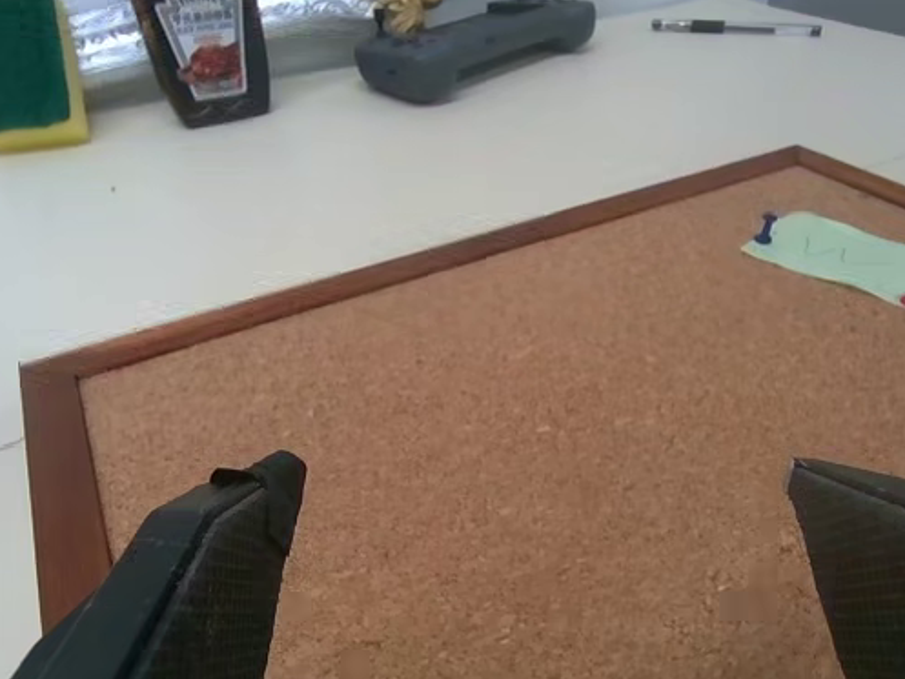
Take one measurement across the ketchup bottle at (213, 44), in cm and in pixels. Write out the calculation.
Real size ≈ 7.3 cm
Edges: (152, 56), (263, 35)
Size in the image = √((263 − 152)² + (56 − 35)²) = 113 px
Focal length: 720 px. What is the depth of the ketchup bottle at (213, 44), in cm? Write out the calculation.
Distance from the camera = focal length × real size ÷ size in the image = 720 × 7.3 ÷ 113 = 46.5 cm
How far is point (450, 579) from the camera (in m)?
0.18
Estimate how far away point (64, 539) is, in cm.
19.9
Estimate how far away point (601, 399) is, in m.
0.24
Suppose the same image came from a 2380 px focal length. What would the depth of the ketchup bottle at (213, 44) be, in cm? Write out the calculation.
Distance from the camera = focal length × real size ÷ size in the image = 2380 × 7.3 ÷ 113 = 153.8 cm
